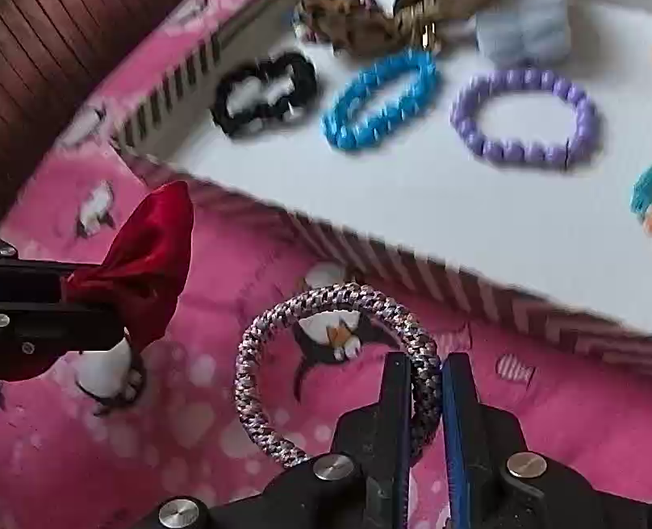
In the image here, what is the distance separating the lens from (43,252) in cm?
29.9

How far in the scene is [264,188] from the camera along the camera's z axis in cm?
24.9

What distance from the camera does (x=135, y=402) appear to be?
21.1 cm

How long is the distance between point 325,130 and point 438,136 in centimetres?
5.8

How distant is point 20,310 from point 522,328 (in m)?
0.17

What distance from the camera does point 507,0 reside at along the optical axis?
0.21 metres

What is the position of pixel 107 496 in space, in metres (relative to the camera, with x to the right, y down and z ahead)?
(-0.101, 0.102, 0.190)

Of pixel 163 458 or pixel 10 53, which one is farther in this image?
pixel 10 53

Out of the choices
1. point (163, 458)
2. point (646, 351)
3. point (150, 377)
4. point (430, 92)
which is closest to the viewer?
point (646, 351)

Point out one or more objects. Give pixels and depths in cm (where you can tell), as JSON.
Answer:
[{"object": "leopard-print bow", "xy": [403, 6], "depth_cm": 27.2}, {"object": "silver braided bracelet", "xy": [330, 364]}, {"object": "pale blue scrunchie", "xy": [528, 18], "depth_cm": 20.5}]

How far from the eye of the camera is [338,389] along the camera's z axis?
181 millimetres

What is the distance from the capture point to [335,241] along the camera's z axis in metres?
0.18

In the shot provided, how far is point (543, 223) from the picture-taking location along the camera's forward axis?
18.2 cm

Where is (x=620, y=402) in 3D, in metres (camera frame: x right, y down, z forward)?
(0.095, 0.048, 0.139)

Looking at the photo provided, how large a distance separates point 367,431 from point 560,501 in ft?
0.13

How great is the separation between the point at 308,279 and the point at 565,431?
119mm

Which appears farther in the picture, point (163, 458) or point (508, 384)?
point (163, 458)

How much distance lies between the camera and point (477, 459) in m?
0.08
